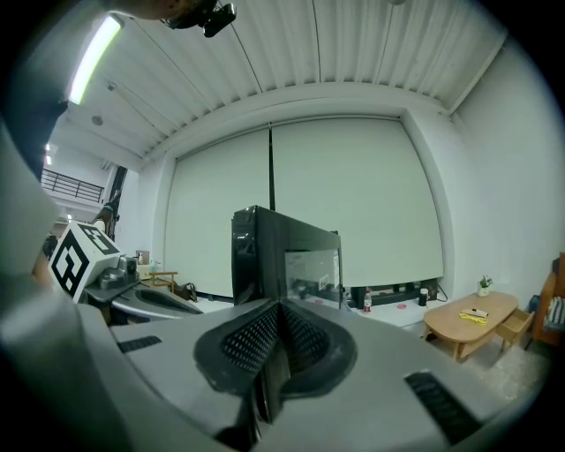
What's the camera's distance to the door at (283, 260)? About 0.13 m.
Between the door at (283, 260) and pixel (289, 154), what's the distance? About 1.50 m.
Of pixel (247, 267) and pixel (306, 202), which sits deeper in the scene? Pixel (306, 202).
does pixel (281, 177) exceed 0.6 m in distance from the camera Yes.
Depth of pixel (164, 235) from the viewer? About 1.59 m.
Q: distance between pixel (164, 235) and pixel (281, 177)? About 1.85 m.
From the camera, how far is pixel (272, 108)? About 1.24 m.
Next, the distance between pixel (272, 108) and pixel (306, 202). About 1.22 m.
